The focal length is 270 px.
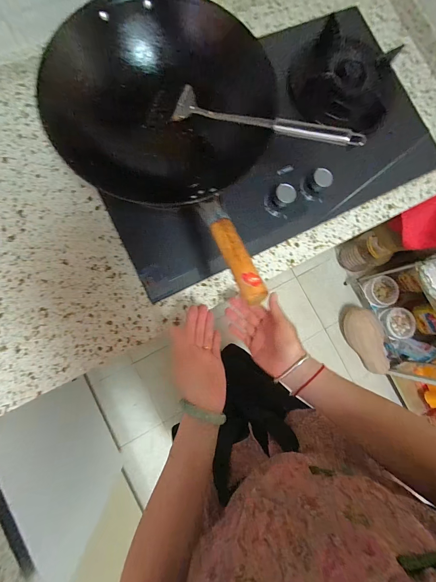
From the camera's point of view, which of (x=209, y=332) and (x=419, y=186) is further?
(x=419, y=186)

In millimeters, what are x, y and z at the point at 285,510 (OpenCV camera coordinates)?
(56, 183, 228)

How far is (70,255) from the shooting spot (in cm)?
52.1

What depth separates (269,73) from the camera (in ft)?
1.415

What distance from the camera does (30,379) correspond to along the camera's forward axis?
1.593 ft

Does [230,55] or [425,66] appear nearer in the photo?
[230,55]

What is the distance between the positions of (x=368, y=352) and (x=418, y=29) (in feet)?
3.692

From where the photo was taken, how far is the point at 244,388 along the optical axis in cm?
61.4

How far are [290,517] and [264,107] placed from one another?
0.534 metres

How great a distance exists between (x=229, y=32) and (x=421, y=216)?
80.8 cm

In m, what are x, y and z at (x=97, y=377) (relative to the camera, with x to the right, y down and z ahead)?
(-0.532, 0.384, 1.212)

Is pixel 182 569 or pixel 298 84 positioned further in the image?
pixel 298 84

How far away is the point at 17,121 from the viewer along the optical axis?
544mm

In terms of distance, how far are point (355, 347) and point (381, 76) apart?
3.568 ft

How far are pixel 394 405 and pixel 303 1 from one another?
885 mm

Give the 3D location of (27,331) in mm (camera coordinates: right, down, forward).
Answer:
(-345, 74, 496)

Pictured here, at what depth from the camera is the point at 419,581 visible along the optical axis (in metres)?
0.157

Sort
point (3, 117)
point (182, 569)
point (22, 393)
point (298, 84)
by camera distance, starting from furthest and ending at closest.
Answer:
1. point (298, 84)
2. point (3, 117)
3. point (22, 393)
4. point (182, 569)

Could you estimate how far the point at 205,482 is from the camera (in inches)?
13.28

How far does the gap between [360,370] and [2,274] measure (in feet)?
4.735

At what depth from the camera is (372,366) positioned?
129.7 cm

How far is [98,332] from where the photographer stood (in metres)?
0.511

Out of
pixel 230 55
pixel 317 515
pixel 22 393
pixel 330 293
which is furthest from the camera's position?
pixel 330 293
